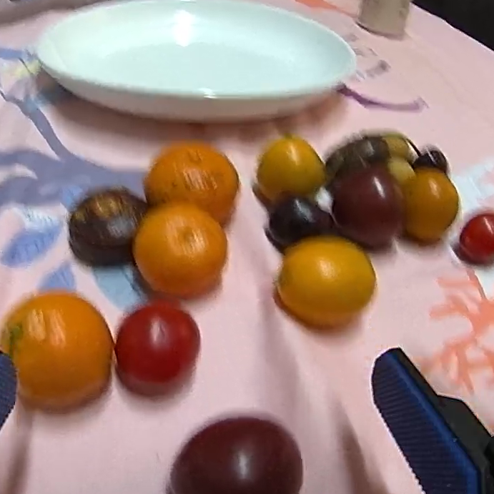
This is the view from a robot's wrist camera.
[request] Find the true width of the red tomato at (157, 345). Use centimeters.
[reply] ~2.9 centimeters
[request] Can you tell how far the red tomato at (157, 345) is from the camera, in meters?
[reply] ~0.143 meters
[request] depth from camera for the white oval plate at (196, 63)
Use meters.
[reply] ~0.357 meters
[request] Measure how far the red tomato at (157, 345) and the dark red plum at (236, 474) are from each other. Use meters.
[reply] ~0.055 meters
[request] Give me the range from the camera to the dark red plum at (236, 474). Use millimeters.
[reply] ~99 millimeters
